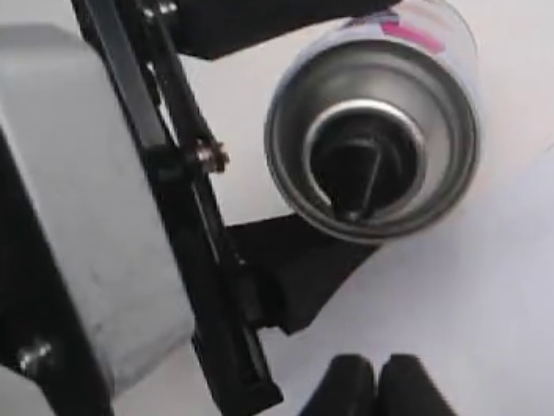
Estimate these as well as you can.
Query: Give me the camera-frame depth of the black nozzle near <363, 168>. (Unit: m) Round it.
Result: Approx. 0.20m
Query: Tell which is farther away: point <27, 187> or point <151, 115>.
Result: Point <151, 115>
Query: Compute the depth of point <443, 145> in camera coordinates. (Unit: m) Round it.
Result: Approx. 0.21m
